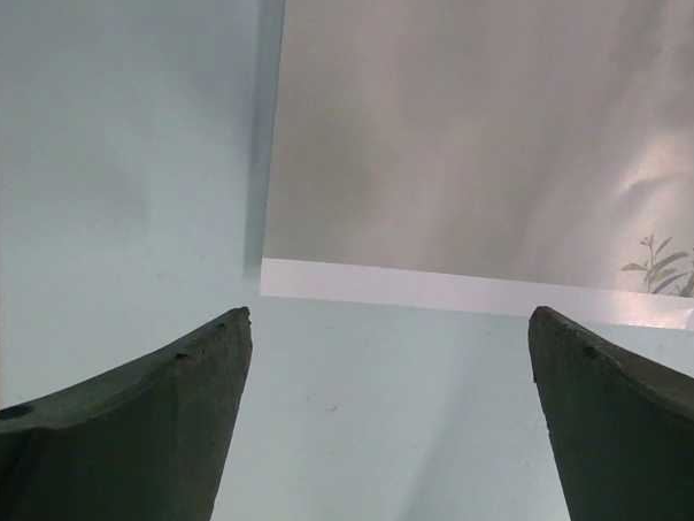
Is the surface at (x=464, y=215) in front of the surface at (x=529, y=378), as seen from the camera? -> Yes.
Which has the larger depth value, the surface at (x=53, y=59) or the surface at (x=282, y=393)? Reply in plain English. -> Comparing how far the surface at (x=53, y=59) and the surface at (x=282, y=393) are from the camera, the farther is the surface at (x=282, y=393).
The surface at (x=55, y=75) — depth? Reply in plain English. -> The distance between the lens and the surface at (x=55, y=75) is 0.152m.
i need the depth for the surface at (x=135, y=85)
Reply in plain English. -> The camera depth at the surface at (x=135, y=85) is 0.155m.
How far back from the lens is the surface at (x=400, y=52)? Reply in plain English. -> Measured from the camera, the surface at (x=400, y=52) is 0.155m away.
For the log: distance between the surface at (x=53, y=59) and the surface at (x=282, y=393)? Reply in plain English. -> The surface at (x=53, y=59) and the surface at (x=282, y=393) are 0.147m apart.
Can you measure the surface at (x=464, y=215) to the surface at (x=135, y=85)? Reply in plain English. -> The real-world distance between the surface at (x=464, y=215) and the surface at (x=135, y=85) is approximately 0.118m.
